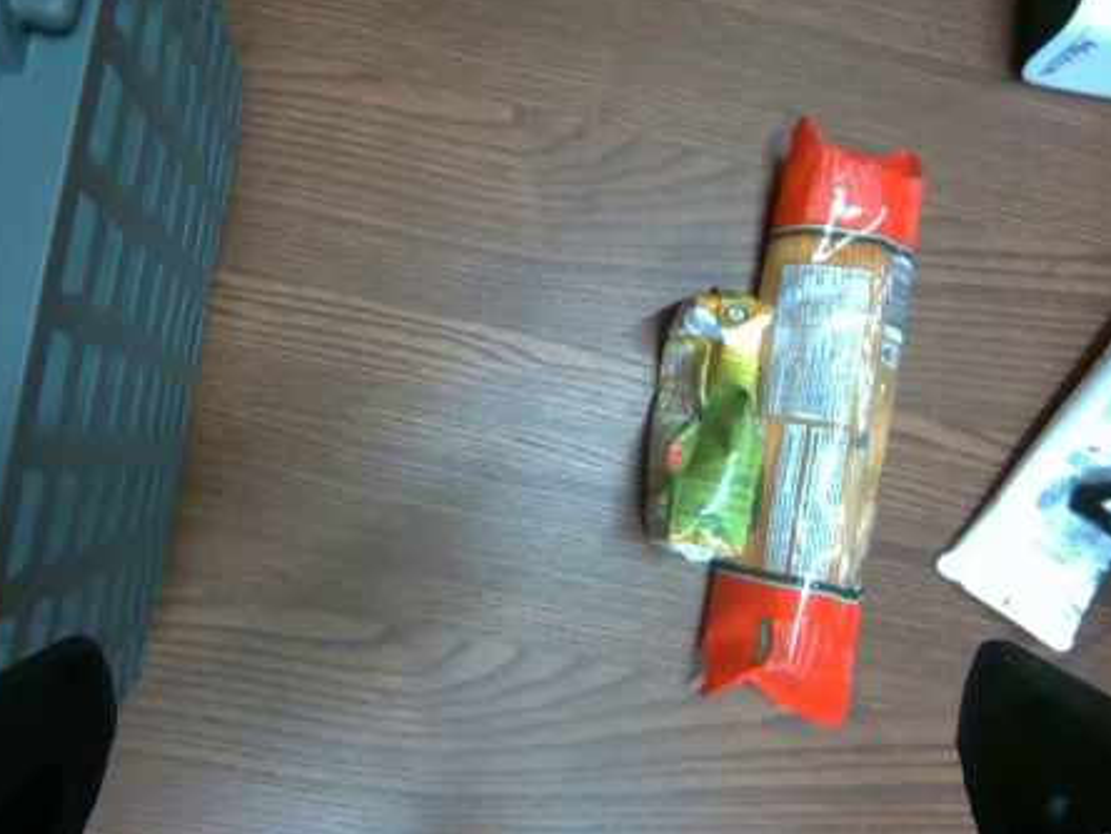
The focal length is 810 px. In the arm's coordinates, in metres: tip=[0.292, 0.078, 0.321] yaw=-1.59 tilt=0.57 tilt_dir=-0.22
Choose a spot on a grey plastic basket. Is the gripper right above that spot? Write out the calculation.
Grey plastic basket: pixel (18, 136)
Spot straight below the gripper: (443, 525)
Offset right in the picture ≈ -0.105 m
Offset up in the picture ≈ 0.100 m
Picture right, in the arm's axes = (cos(yaw), sin(yaw)) = (cos(-1.59), sin(-1.59)) = (-0.019, -1.000)
Picture up, in the arm's axes = (-sin(yaw), cos(yaw)) = (1.000, -0.019)
Move = offset right × picture right + offset up × picture up = -0.105 × (-0.019, -1.000) + 0.100 × (1.000, -0.019) = (0.102, 0.103) m
New position = tip + move = (0.292, 0.078) + (0.102, 0.103) = (0.394, 0.181) m
Distance to move = √(0.102² + 0.103²) = 0.145 m
Lined up (within 0.02 m)? 0.145 ≥ 0.02, so no
